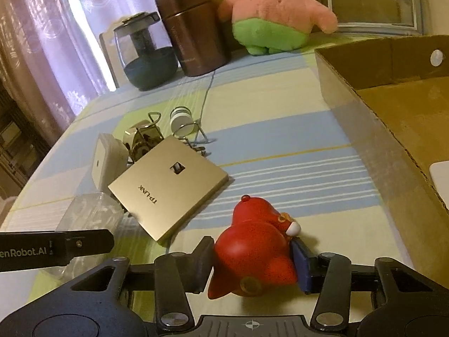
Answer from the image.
**I'm curious how wide the red toy is. Use mm. Leave out the unit.**
36

**How far is the red toy at 253,261 away from the cardboard box at 408,114 (mm)? Leave out the unit.**
235

